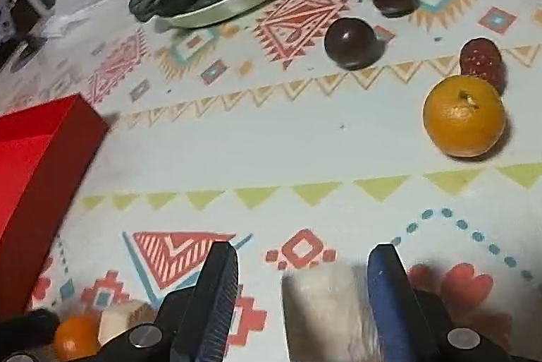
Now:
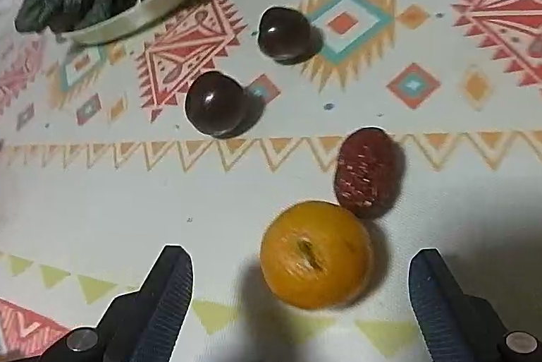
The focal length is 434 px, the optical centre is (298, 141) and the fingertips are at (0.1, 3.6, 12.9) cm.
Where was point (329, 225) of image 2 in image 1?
[475, 84]
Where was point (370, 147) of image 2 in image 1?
[482, 49]
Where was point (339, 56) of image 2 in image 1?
[435, 8]
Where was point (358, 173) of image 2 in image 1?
[478, 66]
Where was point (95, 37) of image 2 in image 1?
[205, 20]
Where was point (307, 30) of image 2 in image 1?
out of view
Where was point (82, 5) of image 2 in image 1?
out of view
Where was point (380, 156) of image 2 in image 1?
[490, 55]
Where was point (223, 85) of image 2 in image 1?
[356, 25]
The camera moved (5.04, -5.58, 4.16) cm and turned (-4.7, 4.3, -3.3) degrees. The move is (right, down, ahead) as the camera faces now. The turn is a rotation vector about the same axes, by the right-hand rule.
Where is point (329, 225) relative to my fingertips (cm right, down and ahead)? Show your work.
Same point in image 1: (475, 84)
Lens distortion: noticeable, but triangulation still works here
With the camera's turn undone = (475, 84) rotated by (4.7, -4.3, 3.3) degrees = (444, 59)
Disparity in y = 59 - 225 = -166 px
Pixels from centre = 59 - 141 = -82 px
Depth = (focal length · move down - pixels from centre · move ahead) / disparity = (434 · (-5.58) - (-82) · 4.16) / (-166) = (-2421.72 - (-341.12)) / (-166) = -2080.6 / (-166) = 12.5 cm
Right of the camera = (x - centre x) · depth / focal length = (329 - 298) · 12.5 / 434 = 0.9 cm
Down from the camera = (y - centre y) · depth / focal length = (225 - 141) · 12.5 / 434 = 2.4 cm
Offset = (right, down, depth) - fingertips = (0.9, 2.4, 12.5) - (0.1, 3.6, 12.9) = (0.8, -1.2, -0.4) cm
Between the fingers? maybe
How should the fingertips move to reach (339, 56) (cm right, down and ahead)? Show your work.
Same point in image 1: (435, 8)
Lens distortion: too large to triangulate
Depth ≈ 20.0 cm
Right of the camera = (x - centre x) · depth / focal length = (339 - 298) · 20.0 / 434 = 1.9 cm
Down from the camera = (y - centre y) · depth / focal length = (56 - 141) · 20.0 / 434 = -3.9 cm
Offset = (right, down, depth) - fingertips = (1.9, -3.9, 20.0) - (0.1, 3.6, 12.9) = (1.8, -7.5, 7.1) cm
Between the fingers? no
